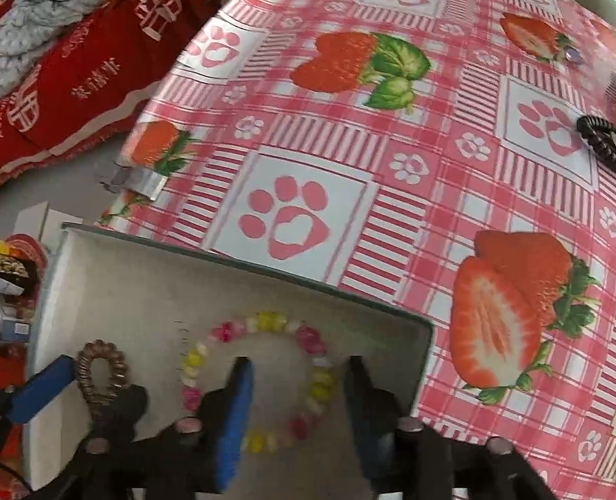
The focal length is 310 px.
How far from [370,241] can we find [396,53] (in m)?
0.14

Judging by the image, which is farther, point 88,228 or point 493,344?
point 88,228

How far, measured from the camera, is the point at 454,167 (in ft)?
0.47

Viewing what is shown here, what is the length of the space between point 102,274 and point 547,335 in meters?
0.25

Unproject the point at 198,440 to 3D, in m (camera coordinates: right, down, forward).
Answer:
(-0.029, 0.050, 0.067)

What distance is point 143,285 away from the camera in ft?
0.51

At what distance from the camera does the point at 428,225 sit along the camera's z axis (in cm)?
13.9

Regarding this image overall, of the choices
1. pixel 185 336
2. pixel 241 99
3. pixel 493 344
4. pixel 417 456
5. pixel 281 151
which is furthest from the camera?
pixel 241 99

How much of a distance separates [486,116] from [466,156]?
0.04 meters

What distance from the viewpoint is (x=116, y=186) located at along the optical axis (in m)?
0.18

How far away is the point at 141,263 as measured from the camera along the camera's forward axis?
0.16 meters

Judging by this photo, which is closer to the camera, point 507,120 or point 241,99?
point 507,120

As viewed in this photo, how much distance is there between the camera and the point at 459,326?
12.4cm

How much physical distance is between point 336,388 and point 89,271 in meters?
0.17

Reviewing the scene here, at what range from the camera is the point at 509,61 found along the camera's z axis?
0.524 ft

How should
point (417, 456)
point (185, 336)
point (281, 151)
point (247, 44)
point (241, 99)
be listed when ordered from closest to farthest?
point (417, 456) < point (185, 336) < point (281, 151) < point (241, 99) < point (247, 44)

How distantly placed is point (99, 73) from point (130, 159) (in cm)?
82.7

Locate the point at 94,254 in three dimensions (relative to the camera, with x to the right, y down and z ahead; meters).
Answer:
(-0.136, -0.001, 0.166)

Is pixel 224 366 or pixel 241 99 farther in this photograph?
pixel 241 99

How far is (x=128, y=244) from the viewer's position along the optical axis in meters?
0.14

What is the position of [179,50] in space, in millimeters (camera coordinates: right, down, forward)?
(-326, -542, 651)

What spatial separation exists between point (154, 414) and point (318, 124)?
0.599 feet

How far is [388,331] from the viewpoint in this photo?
0.381ft
